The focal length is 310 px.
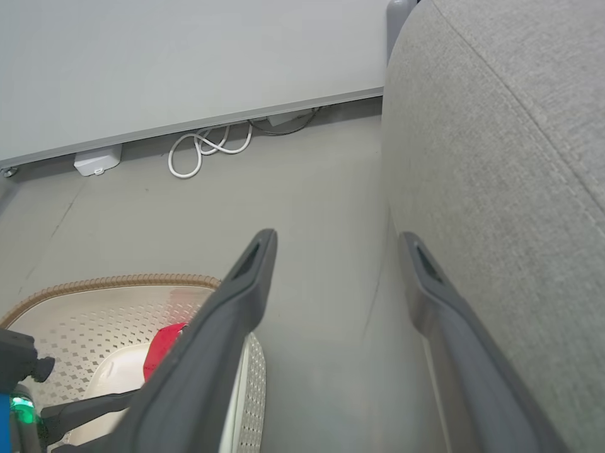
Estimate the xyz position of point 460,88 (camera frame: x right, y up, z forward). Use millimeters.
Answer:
(97, 86, 179)

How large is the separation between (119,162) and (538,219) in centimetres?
87.3

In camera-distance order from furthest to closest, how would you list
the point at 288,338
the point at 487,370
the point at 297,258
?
the point at 297,258 > the point at 288,338 > the point at 487,370

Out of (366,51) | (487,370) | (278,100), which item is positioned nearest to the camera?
(487,370)

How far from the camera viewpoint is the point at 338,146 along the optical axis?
2.182 ft

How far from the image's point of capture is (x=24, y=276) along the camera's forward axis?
61.6cm

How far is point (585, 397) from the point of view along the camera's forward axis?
3.45 inches

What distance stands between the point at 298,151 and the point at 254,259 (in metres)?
0.612

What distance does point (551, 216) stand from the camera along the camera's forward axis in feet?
0.362

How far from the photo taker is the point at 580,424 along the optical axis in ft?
0.288

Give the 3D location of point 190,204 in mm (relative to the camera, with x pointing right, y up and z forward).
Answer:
(-222, 44, 644)

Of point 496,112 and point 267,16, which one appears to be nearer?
point 496,112

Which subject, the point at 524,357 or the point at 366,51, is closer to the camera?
the point at 524,357

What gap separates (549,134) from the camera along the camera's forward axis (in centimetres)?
12.1

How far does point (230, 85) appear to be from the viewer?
2.069 feet

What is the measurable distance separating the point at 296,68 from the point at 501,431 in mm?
658

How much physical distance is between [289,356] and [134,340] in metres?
0.214

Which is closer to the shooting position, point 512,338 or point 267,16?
point 512,338

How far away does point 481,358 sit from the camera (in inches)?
2.30

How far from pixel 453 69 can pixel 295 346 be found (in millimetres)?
374

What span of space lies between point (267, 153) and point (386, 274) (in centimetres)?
39.2

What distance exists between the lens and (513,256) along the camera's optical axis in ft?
0.405

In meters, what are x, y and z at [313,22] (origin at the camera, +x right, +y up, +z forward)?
(0.019, 0.364, 0.540)
